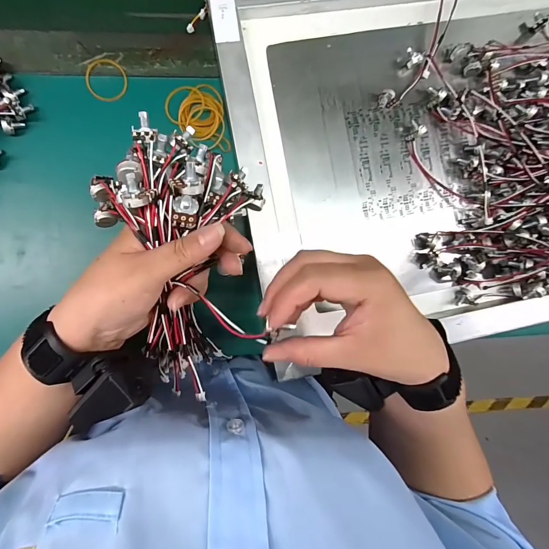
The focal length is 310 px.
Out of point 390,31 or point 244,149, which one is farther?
point 390,31

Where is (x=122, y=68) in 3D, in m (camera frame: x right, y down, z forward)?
(-0.163, -0.222, 0.294)

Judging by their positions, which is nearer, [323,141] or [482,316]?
[323,141]

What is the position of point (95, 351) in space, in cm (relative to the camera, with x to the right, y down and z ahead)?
(-12.7, 5.3, 21.2)

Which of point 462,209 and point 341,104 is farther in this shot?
point 462,209

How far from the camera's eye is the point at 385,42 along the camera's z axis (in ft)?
1.17

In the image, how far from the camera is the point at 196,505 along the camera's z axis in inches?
6.89

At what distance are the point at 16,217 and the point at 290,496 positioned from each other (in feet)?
1.09

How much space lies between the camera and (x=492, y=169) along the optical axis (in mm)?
378

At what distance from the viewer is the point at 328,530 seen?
0.600ft

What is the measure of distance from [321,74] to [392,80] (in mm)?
86

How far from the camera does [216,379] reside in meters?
0.30

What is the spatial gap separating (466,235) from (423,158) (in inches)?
3.92

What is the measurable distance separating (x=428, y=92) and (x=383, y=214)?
0.492ft

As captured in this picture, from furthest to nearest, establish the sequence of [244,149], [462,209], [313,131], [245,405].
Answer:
[462,209], [313,131], [244,149], [245,405]

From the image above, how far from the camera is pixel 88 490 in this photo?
0.539ft

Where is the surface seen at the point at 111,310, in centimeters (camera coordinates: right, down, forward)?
(-10.5, 2.1, 18.9)

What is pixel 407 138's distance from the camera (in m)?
0.36

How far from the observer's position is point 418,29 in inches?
14.04

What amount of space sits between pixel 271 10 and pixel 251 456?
0.41 m

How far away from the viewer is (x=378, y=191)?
0.37 m

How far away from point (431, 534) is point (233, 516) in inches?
4.49

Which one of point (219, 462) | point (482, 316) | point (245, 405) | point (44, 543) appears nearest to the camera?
point (44, 543)
